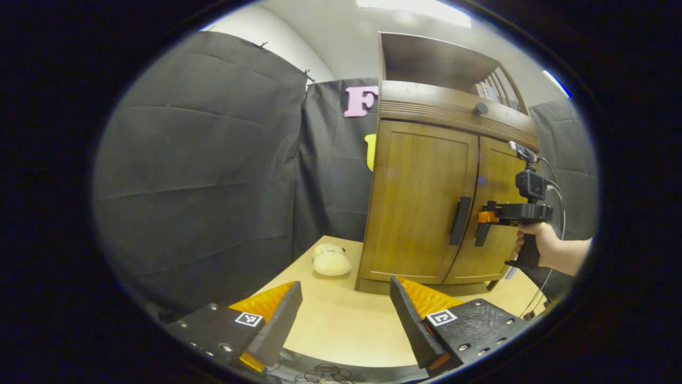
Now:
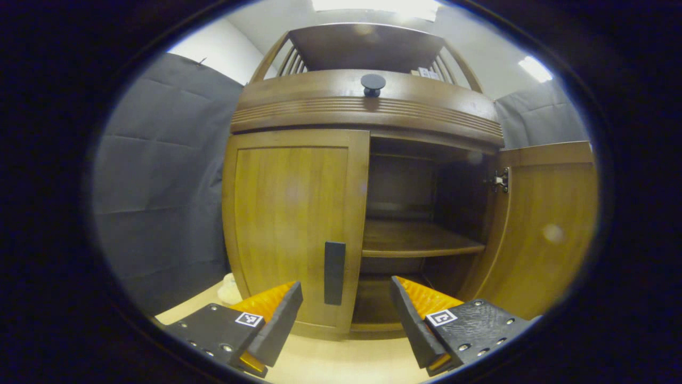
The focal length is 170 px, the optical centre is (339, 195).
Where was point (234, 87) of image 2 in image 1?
[297, 73]
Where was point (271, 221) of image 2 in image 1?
[419, 187]
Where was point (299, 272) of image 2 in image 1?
[429, 231]
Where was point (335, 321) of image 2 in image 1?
[436, 271]
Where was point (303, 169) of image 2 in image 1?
[443, 154]
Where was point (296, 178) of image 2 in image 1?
[439, 159]
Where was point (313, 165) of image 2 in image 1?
[449, 152]
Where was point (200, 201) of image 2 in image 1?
[277, 177]
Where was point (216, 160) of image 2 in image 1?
[293, 140]
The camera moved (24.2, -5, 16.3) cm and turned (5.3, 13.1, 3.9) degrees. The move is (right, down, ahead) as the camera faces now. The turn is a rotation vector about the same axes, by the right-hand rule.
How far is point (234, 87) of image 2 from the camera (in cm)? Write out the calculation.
Match in image 1: (297, 73)
Lens distortion: too large to triangulate
Depth by eye ≈ 100.8 cm
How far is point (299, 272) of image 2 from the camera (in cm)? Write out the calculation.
Match in image 1: (429, 231)
Lens distortion: too large to triangulate
Depth by eye ≈ 30.9 cm
